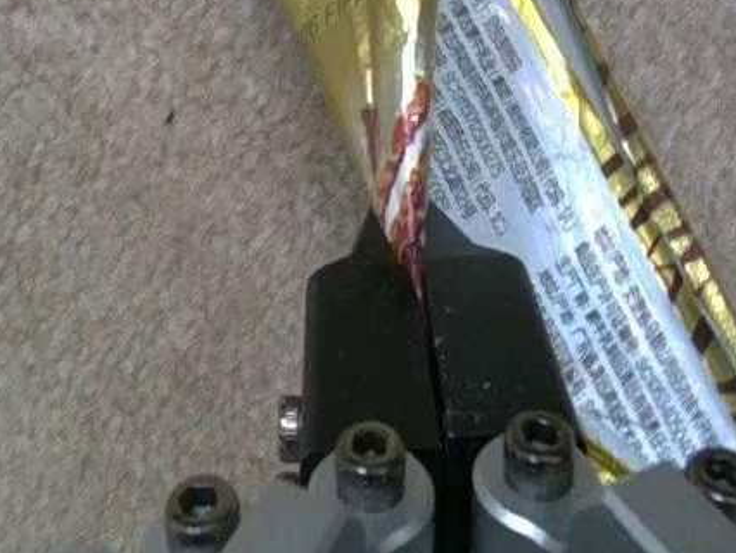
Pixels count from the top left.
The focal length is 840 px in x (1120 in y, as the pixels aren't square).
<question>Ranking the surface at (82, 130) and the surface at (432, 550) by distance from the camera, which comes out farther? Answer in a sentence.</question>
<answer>Comparing how far the surface at (82, 130) and the surface at (432, 550) are from the camera, the farther is the surface at (82, 130).</answer>
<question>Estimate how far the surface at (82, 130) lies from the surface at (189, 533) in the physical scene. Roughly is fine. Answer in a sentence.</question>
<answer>The distance of the surface at (189, 533) from the surface at (82, 130) is about 8 cm.</answer>
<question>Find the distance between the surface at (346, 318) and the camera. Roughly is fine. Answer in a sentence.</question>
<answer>From where the picture was taken, the surface at (346, 318) is about 12 cm away.</answer>
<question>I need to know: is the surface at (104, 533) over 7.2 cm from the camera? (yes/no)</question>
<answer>yes</answer>
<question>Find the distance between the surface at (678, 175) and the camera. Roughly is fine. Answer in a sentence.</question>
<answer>Relative to the camera, the surface at (678, 175) sits at a depth of 14 cm.</answer>
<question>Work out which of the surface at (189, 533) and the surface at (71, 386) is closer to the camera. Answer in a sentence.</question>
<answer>Of the surface at (189, 533) and the surface at (71, 386), the one in front from the camera's view is the surface at (189, 533).</answer>
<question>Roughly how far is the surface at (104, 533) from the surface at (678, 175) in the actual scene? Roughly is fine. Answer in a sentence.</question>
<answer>The vector from the surface at (104, 533) to the surface at (678, 175) has a length of 11 cm.</answer>
